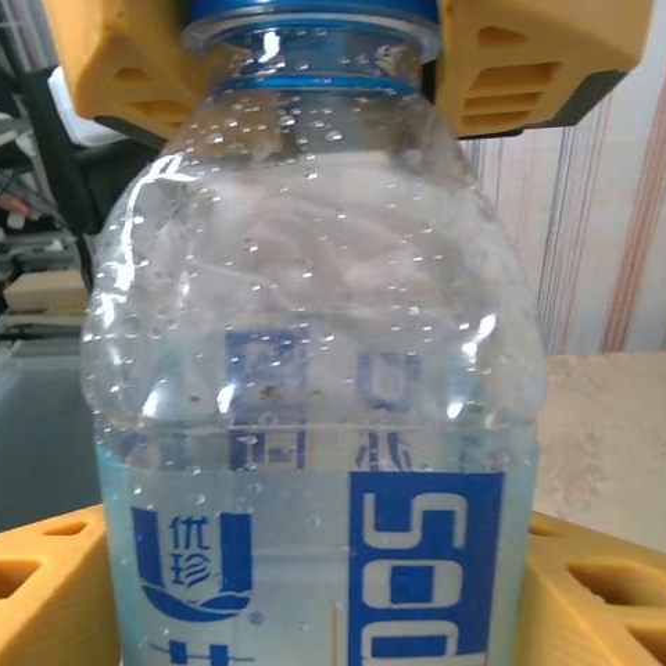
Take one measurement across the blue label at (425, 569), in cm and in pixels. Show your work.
Actual size ≈ 1.7 cm
Edge pixels: (350, 568), (494, 570)
Size in pixels = √((494 - 350)² + (570 - 568)²) = 144 px
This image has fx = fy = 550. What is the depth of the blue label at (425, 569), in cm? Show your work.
Distance from the camera = focal length × actual size / size in pixels = 550 × 1.7 / 144 = 6.5 cm
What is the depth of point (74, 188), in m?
0.417
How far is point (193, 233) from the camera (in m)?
0.064
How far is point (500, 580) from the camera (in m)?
0.063
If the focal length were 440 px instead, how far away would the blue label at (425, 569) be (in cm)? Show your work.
Distance from the camera = focal length × actual size / size in pixels = 440 × 1.7 / 144 = 5.2 cm
